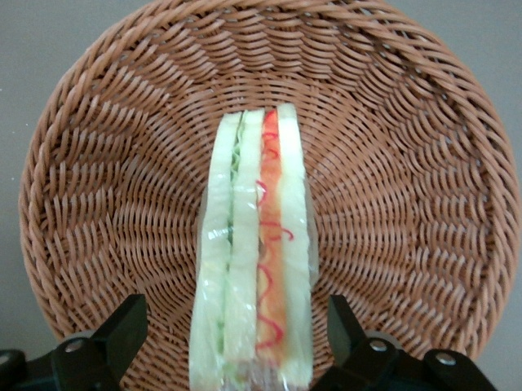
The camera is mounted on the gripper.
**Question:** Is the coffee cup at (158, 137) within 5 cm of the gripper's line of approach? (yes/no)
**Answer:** Not in this picture

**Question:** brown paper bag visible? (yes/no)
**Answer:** No

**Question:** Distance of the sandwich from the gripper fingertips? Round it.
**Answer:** 4 cm

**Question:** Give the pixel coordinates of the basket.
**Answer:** (98, 171)

